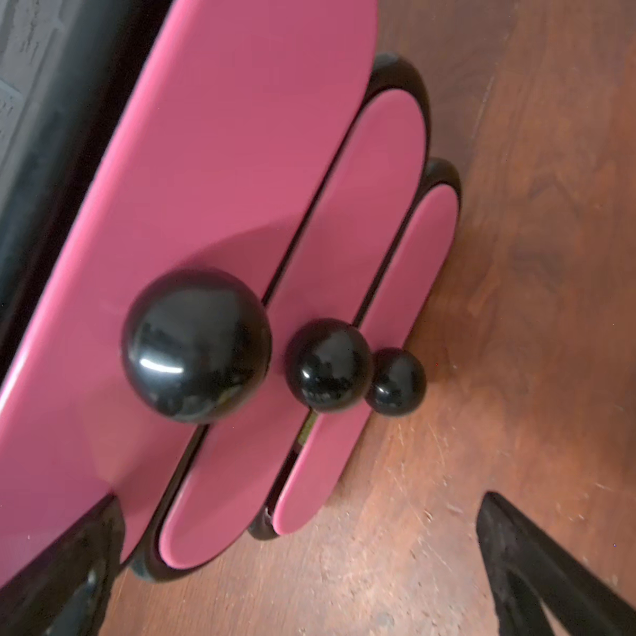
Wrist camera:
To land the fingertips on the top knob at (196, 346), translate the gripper 2.1 cm left, 5.2 cm up and 0.4 cm back.
